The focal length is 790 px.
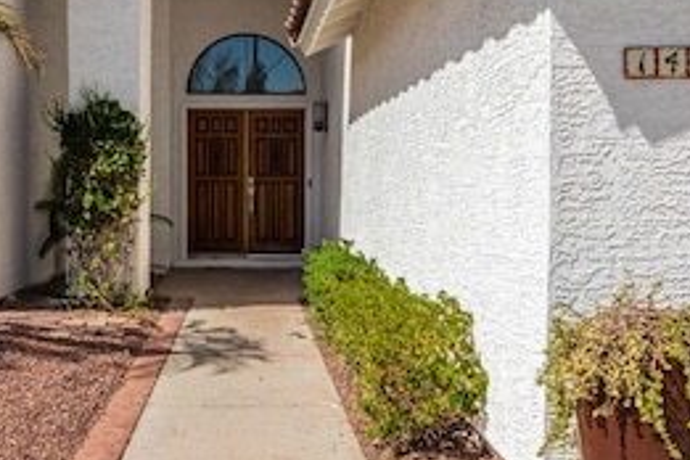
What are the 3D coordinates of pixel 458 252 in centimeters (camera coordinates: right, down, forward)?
(72, 14, 537)

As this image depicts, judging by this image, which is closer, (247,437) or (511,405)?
(511,405)

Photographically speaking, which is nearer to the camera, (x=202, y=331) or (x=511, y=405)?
(x=511, y=405)

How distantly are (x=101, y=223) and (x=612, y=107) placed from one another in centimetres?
675

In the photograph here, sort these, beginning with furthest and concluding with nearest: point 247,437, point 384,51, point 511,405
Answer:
point 384,51, point 247,437, point 511,405

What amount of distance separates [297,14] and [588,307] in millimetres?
6703

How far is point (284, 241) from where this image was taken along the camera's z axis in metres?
14.2

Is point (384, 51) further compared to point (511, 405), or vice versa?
point (384, 51)

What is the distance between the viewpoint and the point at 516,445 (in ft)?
13.8

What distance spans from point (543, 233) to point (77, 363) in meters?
4.51

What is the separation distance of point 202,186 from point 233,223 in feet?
2.86

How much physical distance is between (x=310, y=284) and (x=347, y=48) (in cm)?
388

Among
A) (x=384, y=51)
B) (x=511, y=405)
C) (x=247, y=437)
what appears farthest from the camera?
(x=384, y=51)

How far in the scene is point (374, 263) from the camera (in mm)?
8707

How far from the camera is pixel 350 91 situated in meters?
11.1

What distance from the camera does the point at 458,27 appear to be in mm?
5307

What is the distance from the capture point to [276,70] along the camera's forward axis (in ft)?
45.4

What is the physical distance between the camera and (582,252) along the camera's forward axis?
12.6 ft

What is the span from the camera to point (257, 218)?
14.0m

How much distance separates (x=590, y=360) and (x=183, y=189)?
11.1m

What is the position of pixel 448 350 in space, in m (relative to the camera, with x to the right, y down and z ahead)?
(0.58, 0.70, 4.87)

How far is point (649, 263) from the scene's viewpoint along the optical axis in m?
3.88

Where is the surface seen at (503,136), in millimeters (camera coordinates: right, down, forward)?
(816, -509, 4334)
